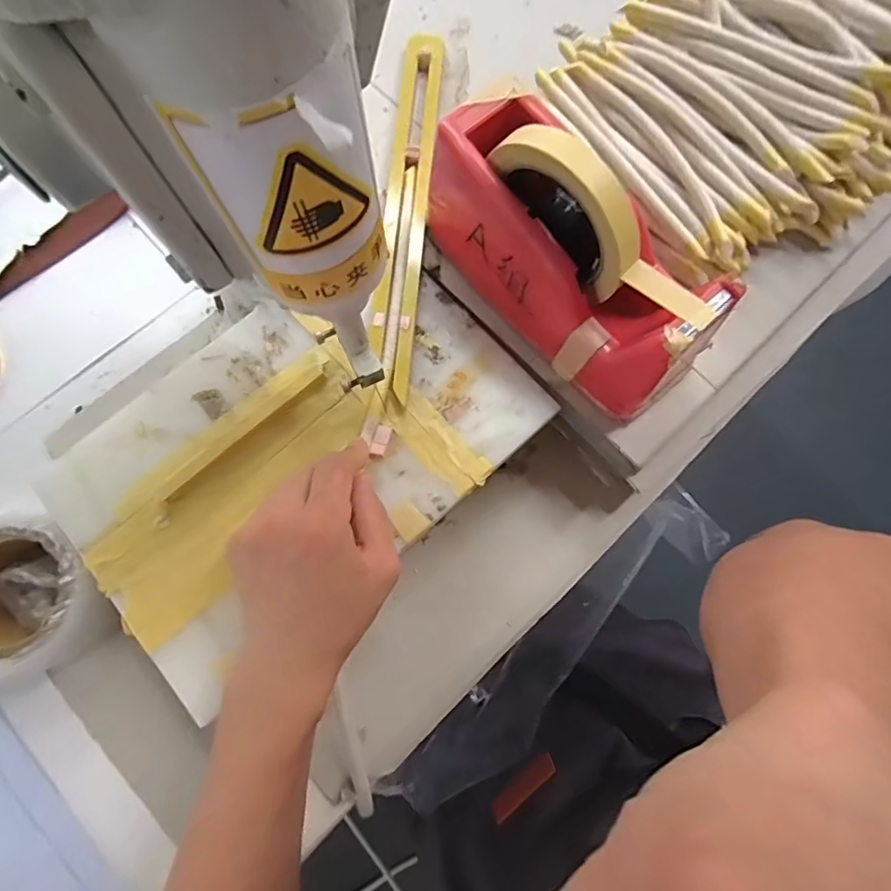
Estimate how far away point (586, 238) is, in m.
0.266
